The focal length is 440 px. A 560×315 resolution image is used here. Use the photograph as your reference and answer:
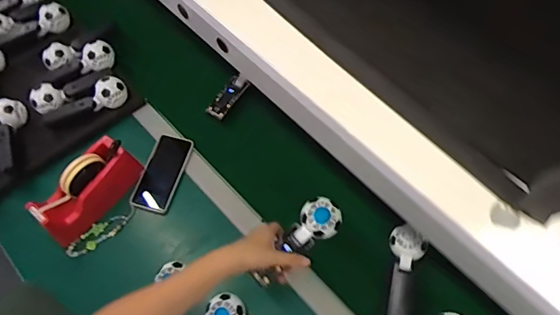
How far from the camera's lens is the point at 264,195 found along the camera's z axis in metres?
1.07

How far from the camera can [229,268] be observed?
0.62 m

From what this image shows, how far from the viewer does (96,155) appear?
82.6 centimetres

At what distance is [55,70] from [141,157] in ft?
0.88

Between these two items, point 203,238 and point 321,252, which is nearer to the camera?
point 203,238

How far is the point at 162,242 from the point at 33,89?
43.5 cm

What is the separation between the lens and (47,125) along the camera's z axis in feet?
3.01

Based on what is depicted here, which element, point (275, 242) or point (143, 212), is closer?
point (275, 242)

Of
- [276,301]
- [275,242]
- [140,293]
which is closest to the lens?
[140,293]

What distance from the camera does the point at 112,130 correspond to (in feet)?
3.18

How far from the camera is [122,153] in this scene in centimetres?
82.2

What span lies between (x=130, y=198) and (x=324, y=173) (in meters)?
0.41

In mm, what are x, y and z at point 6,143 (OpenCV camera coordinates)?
(-553, -28, 897)

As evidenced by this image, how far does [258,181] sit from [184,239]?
0.871 feet

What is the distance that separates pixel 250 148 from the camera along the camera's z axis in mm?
1033

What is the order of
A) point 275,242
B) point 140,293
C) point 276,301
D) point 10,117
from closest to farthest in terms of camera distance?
1. point 140,293
2. point 275,242
3. point 276,301
4. point 10,117

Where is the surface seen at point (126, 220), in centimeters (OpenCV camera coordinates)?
(-30.2, 12.4, 87.2)

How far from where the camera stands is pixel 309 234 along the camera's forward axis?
707mm

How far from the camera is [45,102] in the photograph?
94.0cm

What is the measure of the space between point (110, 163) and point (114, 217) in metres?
0.12

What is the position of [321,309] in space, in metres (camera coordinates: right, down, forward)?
(0.075, 0.274, 0.800)

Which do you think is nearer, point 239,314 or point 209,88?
point 239,314

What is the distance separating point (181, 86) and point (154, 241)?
0.34 meters
